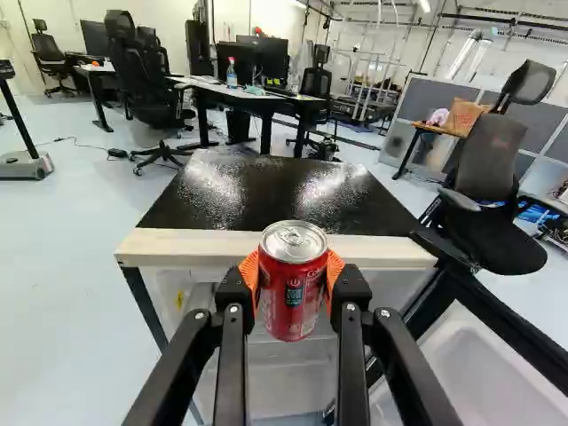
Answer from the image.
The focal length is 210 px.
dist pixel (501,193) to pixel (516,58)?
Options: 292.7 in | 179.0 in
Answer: 292.7 in
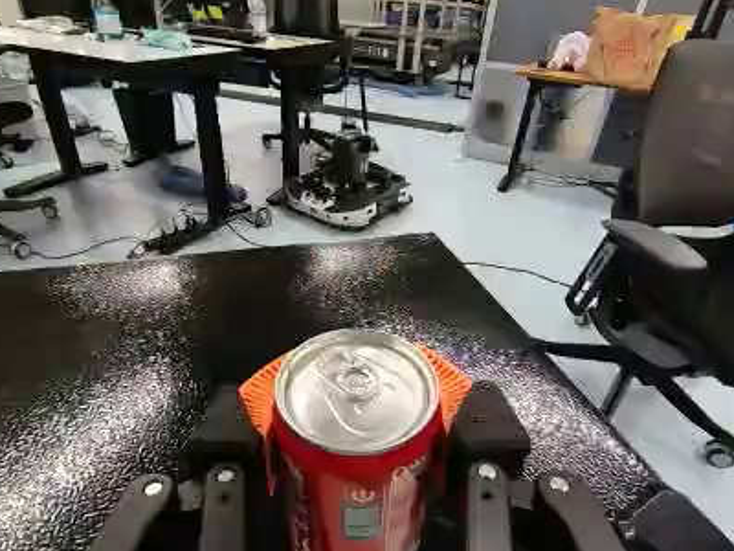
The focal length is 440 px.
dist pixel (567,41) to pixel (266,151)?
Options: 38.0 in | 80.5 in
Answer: 80.5 in
